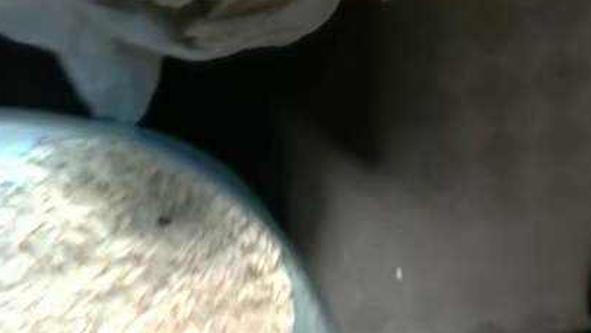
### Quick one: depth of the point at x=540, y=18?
0.119 m

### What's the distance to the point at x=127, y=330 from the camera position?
0.128 m

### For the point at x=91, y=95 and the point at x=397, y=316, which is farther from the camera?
the point at x=397, y=316

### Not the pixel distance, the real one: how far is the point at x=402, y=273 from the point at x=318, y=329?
0.031 m

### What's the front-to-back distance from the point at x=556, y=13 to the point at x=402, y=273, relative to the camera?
0.021 m

